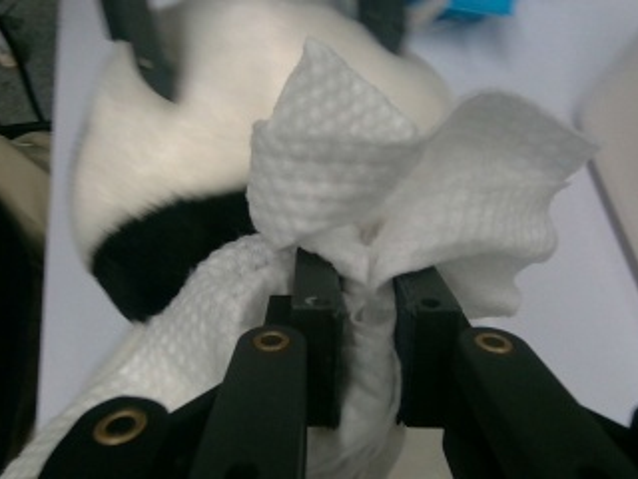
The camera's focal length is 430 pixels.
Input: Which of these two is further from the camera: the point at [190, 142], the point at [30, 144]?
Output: The point at [30, 144]
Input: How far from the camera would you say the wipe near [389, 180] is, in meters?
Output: 0.089 metres
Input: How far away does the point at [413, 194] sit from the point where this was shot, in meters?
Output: 0.092 metres
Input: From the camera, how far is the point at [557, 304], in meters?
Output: 0.231 metres
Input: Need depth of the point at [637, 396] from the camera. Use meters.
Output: 0.216 metres
